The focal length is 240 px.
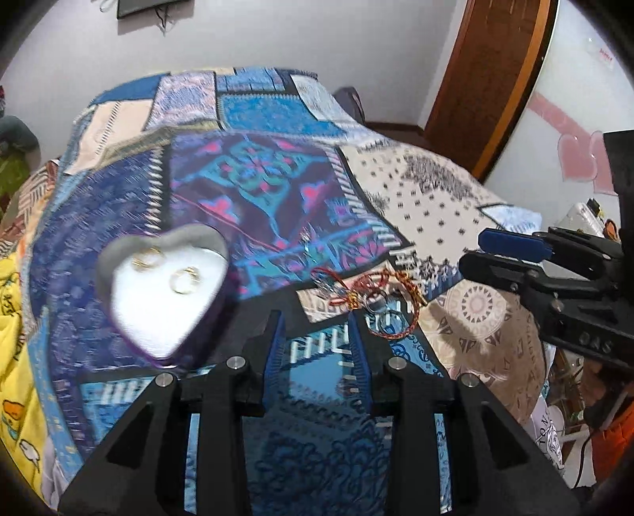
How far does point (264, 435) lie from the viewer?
108mm

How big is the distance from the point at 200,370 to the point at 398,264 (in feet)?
0.56

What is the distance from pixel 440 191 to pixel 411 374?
0.22 m

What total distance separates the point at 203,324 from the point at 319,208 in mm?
159

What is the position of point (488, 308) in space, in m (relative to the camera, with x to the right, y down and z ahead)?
(0.142, 0.043, 0.164)

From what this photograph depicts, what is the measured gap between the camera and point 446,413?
2.41 inches

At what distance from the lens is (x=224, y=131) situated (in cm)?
27.6

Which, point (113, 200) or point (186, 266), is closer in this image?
point (186, 266)

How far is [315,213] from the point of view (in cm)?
23.4

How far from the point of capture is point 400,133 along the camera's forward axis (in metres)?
1.87

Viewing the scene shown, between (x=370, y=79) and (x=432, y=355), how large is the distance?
1850 mm

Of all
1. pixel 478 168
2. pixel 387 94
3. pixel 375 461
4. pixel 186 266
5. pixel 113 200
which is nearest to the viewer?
pixel 375 461

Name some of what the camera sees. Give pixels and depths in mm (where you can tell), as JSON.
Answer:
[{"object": "purple heart-shaped box", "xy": [159, 296], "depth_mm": 130}, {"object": "wooden door", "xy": [491, 79]}]

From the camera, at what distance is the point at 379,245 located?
21.3cm

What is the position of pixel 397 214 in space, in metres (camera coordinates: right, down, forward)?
(0.082, -0.043, 0.241)

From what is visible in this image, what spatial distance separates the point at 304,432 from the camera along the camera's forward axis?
114 mm

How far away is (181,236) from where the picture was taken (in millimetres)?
159
